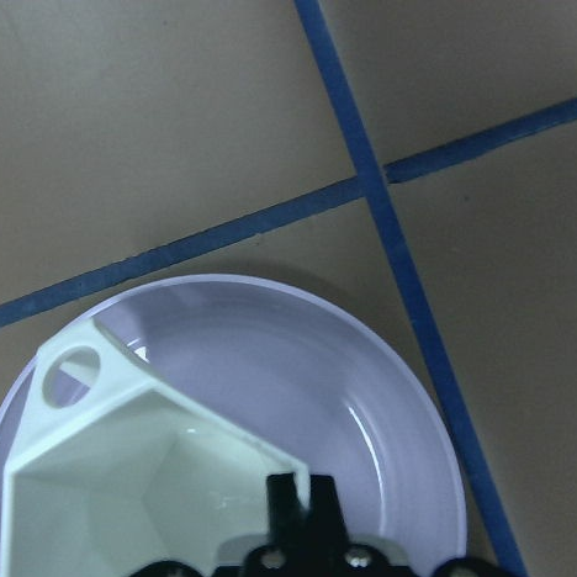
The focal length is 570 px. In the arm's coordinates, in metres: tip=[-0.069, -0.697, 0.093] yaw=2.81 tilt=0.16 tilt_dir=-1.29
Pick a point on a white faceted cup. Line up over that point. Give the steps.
White faceted cup: pixel (123, 493)
Where the gripper would land: (309, 436)
Error right in the image ≈ -0.066 m
Error up in the image ≈ -0.011 m
Image right, in the arm's axes = (cos(yaw), sin(yaw)) = (cos(2.81), sin(2.81)) = (-0.946, 0.326)
Image up, in the arm's axes = (-sin(yaw), cos(yaw)) = (-0.326, -0.946)
Move = error right × image right + error up × image up = -0.066 × (-0.946, 0.326) + (-0.011) × (-0.326, -0.946) = (0.066, -0.011) m
Target = tip + move = (-0.069, -0.697) + (0.066, -0.011) = (-0.003, -0.708) m
Distance to move = √(0.066² + (-0.011)²) = 0.067 m
Lined up already (within 0.02 m)? 0.067 ≥ 0.02, so no
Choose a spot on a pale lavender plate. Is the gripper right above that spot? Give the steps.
Pale lavender plate: pixel (358, 395)
Where the gripper would land: (309, 436)
Error right in the image ≈ 0.020 m
Error up in the image ≈ 0.019 m
Image right, in the arm's axes = (cos(yaw), sin(yaw)) = (cos(2.81), sin(2.81)) = (-0.946, 0.326)
Image up, in the arm's axes = (-sin(yaw), cos(yaw)) = (-0.326, -0.946)
Move = error right × image right + error up × image up = 0.020 × (-0.946, 0.326) + 0.019 × (-0.326, -0.946) = (-0.025, -0.011) m
Target = tip + move = (-0.069, -0.697) + (-0.025, -0.011) = (-0.094, -0.708) m
Distance to move = √((-0.025)² + (-0.011)²) = 0.027 m
Lined up (within 0.02 m)? 0.027 ≥ 0.02, so no
